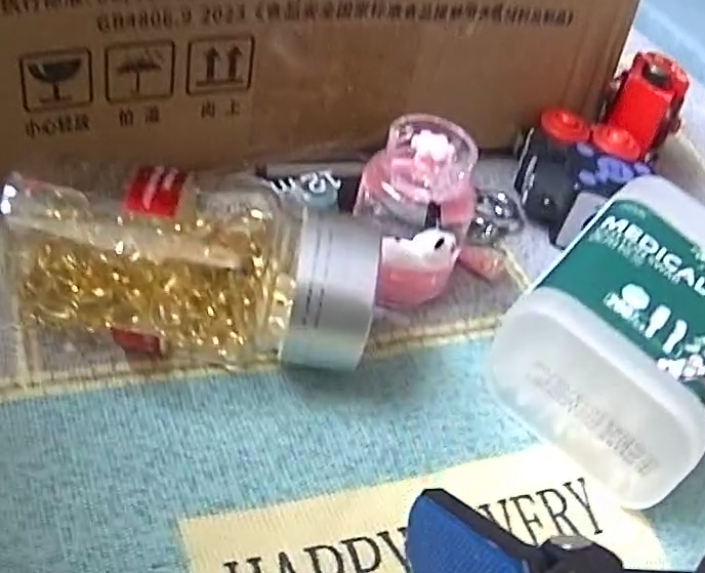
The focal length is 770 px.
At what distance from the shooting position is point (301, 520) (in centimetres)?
17.2

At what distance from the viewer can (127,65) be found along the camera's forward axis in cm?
20.5

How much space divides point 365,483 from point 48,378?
84 mm

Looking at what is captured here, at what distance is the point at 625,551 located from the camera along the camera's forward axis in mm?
184

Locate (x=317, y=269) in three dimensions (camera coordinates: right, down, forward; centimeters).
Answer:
(-0.8, -0.4, 17.4)

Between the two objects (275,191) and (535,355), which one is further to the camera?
(275,191)

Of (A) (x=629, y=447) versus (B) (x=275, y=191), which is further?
(B) (x=275, y=191)

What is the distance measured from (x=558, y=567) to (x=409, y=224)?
12.5 cm

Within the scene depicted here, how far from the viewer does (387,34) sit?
23.3 centimetres

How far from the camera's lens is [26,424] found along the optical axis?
17.1cm

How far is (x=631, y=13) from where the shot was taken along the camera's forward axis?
266mm

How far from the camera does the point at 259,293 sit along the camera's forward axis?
174 millimetres

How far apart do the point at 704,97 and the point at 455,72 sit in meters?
0.224

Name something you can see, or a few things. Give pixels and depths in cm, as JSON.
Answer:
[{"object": "silver lid", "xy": [333, 292], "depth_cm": 17.4}, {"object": "cardboard box", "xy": [275, 76], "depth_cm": 22.8}, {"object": "red toy train", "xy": [644, 92], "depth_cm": 27.3}, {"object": "pink keychain bottle", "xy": [417, 186], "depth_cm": 20.2}]

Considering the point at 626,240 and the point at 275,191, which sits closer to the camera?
the point at 626,240

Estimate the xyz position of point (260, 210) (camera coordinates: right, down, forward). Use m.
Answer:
(-0.021, -0.018, 0.176)

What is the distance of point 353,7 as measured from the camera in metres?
0.221

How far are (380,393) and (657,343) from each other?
0.244 feet
